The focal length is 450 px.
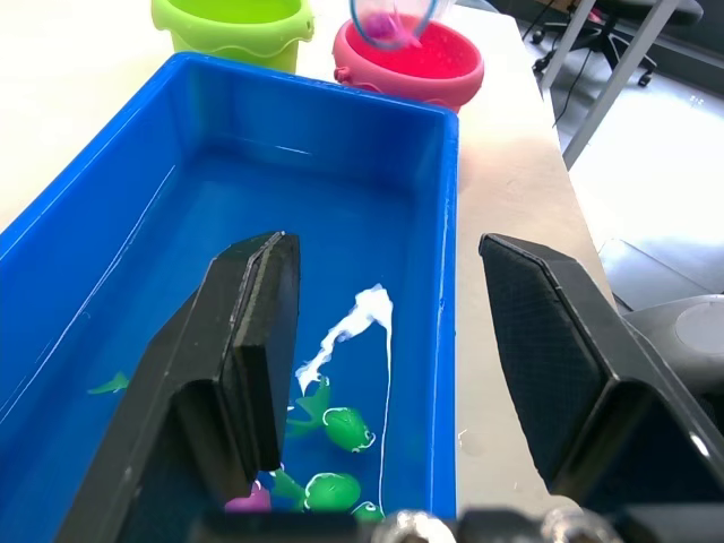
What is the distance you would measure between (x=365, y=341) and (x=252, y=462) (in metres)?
0.176

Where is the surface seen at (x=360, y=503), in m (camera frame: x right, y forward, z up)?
(-0.001, 0.187, -0.100)

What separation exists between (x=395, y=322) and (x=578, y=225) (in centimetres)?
21.9

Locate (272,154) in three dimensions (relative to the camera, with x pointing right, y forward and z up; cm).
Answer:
(-6.5, 32.3, 8.3)

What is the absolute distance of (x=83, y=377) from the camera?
199 mm

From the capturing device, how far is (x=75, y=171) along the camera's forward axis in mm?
197

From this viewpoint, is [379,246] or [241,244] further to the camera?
[379,246]

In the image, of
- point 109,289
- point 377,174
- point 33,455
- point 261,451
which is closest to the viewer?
point 261,451

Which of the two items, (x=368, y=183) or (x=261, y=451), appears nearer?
(x=261, y=451)

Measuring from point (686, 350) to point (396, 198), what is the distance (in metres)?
0.287

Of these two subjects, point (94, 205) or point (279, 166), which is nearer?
point (94, 205)

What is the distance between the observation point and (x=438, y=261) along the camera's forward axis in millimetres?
206

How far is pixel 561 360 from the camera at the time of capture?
6.4cm

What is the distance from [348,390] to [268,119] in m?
0.196

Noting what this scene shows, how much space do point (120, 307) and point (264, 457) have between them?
0.192 m

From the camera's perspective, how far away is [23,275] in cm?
17.6

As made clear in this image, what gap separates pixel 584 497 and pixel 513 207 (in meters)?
0.340

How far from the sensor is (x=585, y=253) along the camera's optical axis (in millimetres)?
354

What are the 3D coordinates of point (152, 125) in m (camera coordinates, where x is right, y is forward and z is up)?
(-0.121, 0.254, 0.083)

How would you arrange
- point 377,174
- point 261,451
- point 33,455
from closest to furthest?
point 261,451, point 33,455, point 377,174

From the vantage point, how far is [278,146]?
0.319m

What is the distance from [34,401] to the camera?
0.614 feet

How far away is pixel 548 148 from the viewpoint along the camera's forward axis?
1.466 ft
